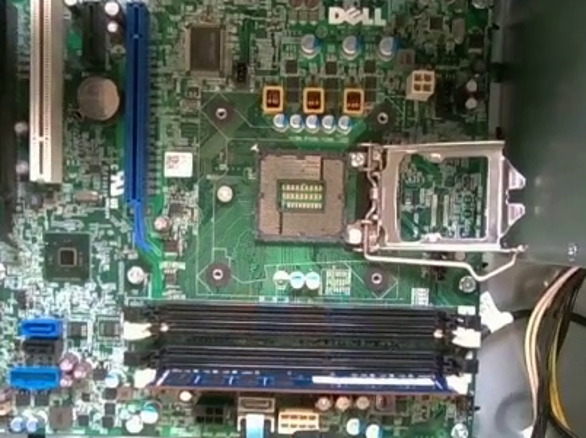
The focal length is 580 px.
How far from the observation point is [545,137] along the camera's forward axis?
234 millimetres

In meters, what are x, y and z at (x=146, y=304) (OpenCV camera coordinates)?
(-0.066, 0.039, 0.257)

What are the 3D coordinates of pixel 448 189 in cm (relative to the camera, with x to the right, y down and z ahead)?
(7.3, -1.3, 27.4)

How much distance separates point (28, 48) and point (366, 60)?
15.4 centimetres

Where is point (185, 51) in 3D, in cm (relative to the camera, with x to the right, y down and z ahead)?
(-5.0, -7.7, 27.2)

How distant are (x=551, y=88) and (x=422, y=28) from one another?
69mm

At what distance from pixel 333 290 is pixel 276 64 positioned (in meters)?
0.108

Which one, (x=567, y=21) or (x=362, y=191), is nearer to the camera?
(x=567, y=21)

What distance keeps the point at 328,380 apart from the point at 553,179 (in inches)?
4.87

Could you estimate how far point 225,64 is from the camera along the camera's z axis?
0.894ft

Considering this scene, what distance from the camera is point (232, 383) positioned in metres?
0.248

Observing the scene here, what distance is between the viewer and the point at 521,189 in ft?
0.819

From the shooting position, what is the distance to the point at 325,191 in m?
0.271

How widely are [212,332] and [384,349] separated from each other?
0.081 meters

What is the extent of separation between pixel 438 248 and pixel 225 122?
112 millimetres

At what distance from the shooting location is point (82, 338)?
0.269m

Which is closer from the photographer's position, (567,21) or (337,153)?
(567,21)

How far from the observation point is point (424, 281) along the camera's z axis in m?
0.273

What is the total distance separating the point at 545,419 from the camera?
0.270 metres

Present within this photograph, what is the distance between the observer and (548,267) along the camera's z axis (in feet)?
0.928
